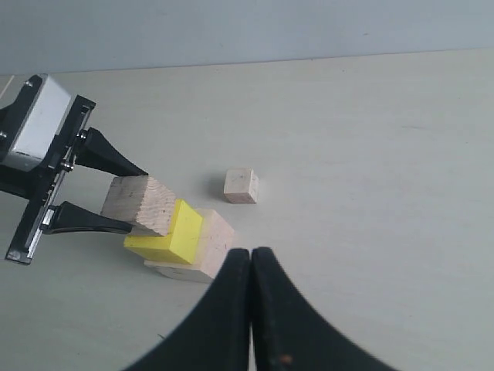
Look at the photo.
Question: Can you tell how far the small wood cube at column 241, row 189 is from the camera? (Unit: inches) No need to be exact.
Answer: Approximately 21 in.

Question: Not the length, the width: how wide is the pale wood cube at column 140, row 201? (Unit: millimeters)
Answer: Approximately 70 mm.

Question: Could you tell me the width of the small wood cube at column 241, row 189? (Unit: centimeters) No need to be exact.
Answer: Approximately 5 cm.

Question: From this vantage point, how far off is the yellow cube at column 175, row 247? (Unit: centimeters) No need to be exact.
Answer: Approximately 42 cm.

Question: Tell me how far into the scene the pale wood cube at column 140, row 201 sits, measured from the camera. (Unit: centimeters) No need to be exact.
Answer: Approximately 38 cm.

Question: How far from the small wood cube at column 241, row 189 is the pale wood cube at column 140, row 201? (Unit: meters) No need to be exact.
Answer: Approximately 0.18 m.

